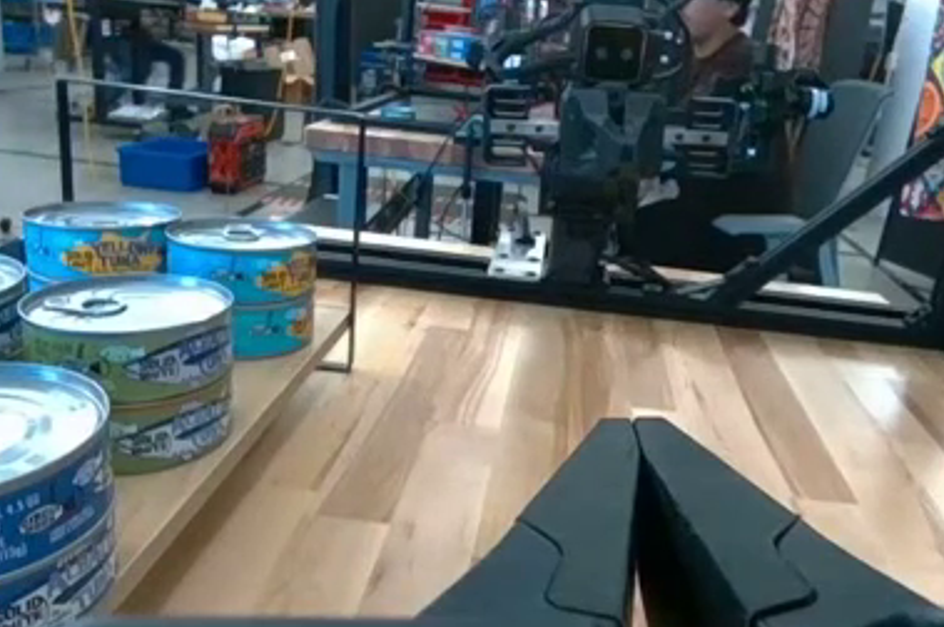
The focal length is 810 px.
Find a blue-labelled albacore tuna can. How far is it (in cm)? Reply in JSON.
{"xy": [88, 237], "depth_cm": 45.1}
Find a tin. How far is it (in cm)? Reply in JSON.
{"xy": [138, 332], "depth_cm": 33.1}
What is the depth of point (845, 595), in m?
0.06
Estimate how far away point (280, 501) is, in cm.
41.6
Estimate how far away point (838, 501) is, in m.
0.48
